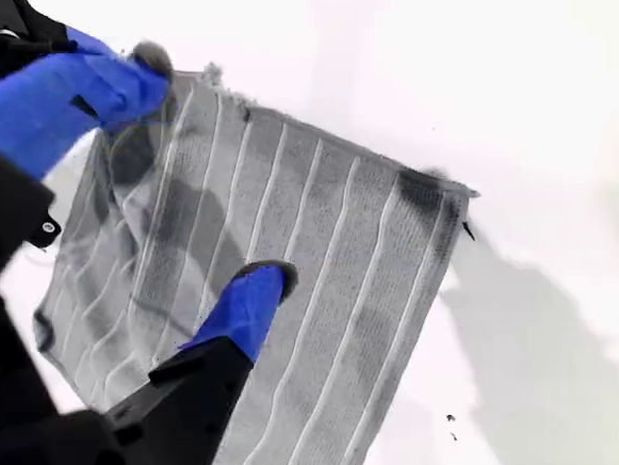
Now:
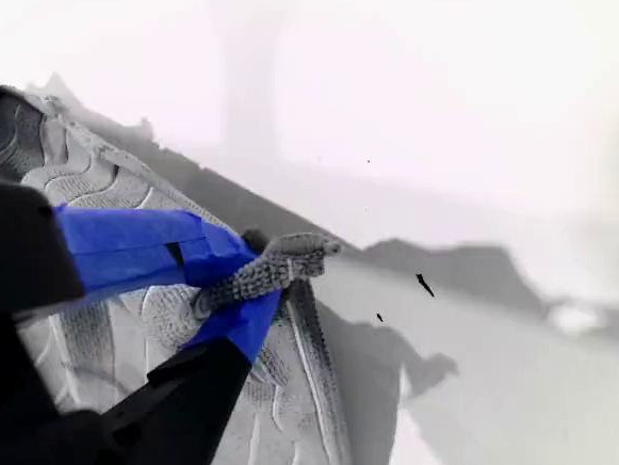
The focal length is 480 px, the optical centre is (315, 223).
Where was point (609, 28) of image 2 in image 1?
out of view
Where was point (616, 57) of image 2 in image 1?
out of view
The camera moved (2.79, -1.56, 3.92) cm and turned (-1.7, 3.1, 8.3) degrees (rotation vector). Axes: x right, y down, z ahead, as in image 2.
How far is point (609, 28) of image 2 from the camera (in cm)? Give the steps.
In image 1: out of view, so can't triangulate
Estimated depth ~ 11.9 cm
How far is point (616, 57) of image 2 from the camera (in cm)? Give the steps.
In image 1: out of view, so can't triangulate
Estimated depth ~ 12.0 cm
